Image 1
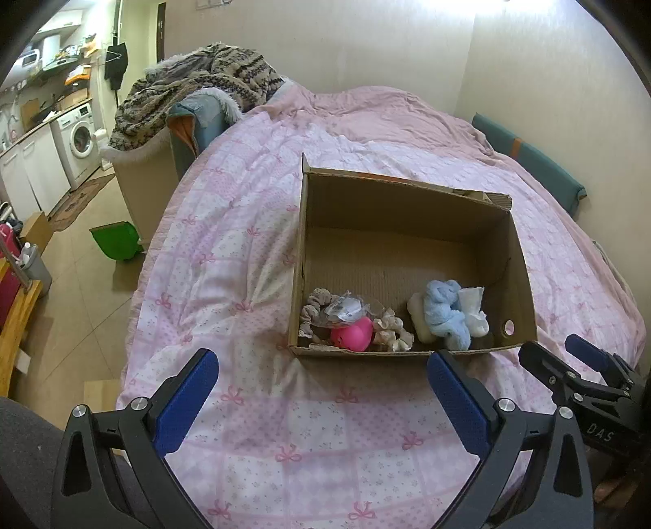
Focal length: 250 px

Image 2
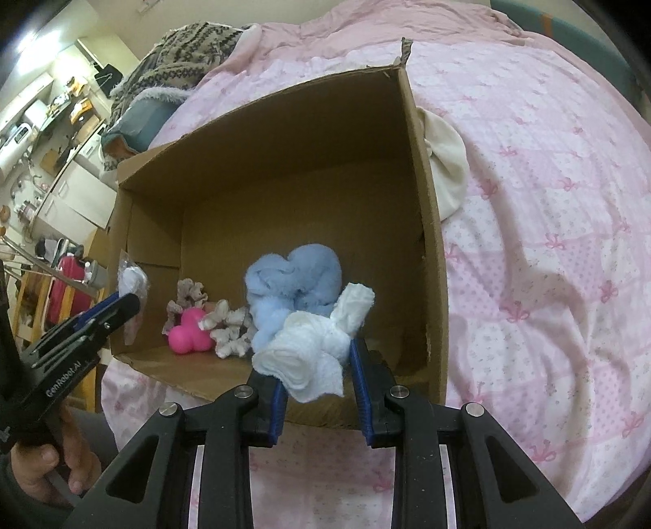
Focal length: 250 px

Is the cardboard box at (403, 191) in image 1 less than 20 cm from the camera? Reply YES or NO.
NO
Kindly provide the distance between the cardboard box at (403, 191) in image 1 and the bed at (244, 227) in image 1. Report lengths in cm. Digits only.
24.7
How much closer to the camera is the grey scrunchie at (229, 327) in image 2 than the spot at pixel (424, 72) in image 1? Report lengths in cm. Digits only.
98.9
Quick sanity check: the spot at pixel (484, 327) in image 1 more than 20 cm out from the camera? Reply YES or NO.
YES
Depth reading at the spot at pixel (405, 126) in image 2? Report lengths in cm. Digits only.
14.5
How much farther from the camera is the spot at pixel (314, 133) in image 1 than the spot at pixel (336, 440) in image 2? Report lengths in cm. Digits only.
54.8
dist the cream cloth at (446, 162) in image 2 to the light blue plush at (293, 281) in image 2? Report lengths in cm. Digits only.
18.6
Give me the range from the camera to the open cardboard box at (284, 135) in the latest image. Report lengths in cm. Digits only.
16.2
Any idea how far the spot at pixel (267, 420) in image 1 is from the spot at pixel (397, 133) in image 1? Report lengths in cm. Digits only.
118.1
